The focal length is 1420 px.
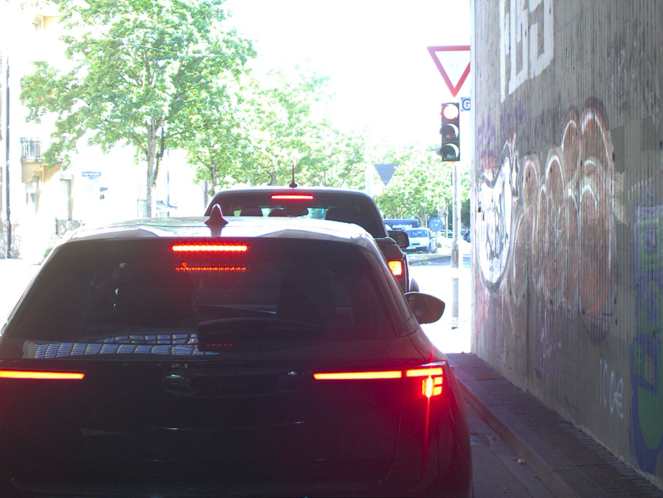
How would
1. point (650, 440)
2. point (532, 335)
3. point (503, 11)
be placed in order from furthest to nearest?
point (503, 11), point (532, 335), point (650, 440)

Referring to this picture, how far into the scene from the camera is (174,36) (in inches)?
2170

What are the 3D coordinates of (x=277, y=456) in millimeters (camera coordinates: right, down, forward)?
(-163, 625, 4308)

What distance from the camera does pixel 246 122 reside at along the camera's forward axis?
60344 millimetres

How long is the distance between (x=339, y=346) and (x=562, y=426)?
19.7 ft

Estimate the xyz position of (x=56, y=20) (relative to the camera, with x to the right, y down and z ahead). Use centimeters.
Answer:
(-1240, -1023, 6403)

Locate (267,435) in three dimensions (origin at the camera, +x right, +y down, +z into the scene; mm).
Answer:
(-194, 556, 4275)

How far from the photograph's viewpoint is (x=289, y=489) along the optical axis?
428 centimetres

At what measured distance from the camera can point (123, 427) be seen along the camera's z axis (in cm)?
433

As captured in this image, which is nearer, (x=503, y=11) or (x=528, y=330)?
(x=528, y=330)

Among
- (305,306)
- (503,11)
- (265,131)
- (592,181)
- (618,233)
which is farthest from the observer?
(265,131)

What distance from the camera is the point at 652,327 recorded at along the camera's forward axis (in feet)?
26.0

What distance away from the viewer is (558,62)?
11.0m

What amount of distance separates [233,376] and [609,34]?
17.8 ft

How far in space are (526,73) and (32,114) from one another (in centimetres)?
5114

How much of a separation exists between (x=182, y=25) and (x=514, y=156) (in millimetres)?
43034

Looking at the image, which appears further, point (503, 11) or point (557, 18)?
point (503, 11)

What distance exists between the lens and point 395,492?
4.38 meters

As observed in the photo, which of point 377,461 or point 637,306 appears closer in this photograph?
point 377,461

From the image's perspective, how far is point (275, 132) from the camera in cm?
6533

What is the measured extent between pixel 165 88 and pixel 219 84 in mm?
2251

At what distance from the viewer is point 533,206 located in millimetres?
12229

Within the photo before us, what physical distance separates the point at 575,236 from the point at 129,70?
45703 mm
